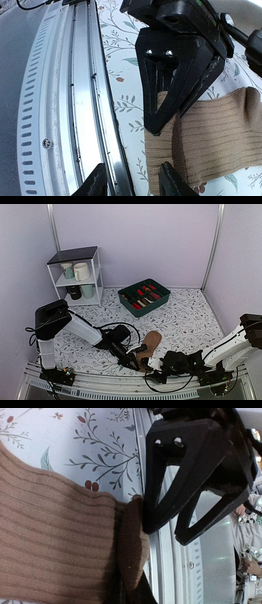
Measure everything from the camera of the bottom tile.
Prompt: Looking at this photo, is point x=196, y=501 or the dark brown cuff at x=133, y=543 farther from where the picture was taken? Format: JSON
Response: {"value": "point x=196, y=501"}

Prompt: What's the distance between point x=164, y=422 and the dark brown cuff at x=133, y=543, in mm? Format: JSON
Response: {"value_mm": 88}

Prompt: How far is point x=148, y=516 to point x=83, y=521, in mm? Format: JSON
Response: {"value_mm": 43}

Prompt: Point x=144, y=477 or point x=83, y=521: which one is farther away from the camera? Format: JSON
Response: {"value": "point x=144, y=477"}

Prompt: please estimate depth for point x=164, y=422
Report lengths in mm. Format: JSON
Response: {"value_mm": 89}

